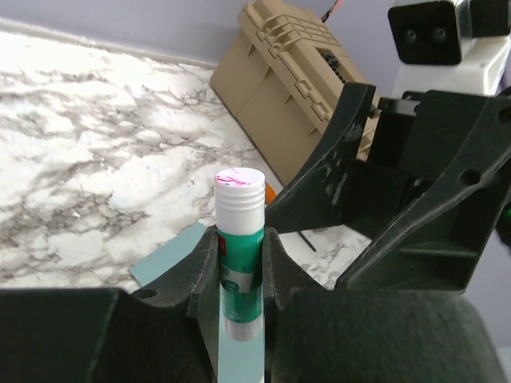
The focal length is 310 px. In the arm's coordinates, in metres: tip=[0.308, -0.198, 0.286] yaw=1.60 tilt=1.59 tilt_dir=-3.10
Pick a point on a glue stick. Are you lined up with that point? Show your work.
Glue stick: at (238, 185)
Going straight down, the gripper lands at: (97, 357)
Error right in the image ≈ -0.024 m, after correcting for the viewing angle (in raw pixels, the point is right of the landing spot)
Error up in the image ≈ -0.005 m, after correcting for the viewing angle (in raw pixels, the point is above the landing spot)
Image right, in the arm's axes = (cos(yaw), sin(yaw)) = (cos(1.60), sin(1.60)) = (-0.029, 1.000)
Image up, in the arm's axes = (-sin(yaw), cos(yaw)) = (-1.000, -0.029)
Move = error right × image right + error up × image up = -0.024 × (-0.029, 1.000) + (-0.005) × (-1.000, -0.029) = (0.006, -0.024) m
New position = tip + move = (0.308, -0.198) + (0.006, -0.024) = (0.314, -0.222) m
Distance to move = √(0.006² + (-0.024)²) = 0.025 m
Lined up (within 0.02 m)? 0.025 ≥ 0.02, so no
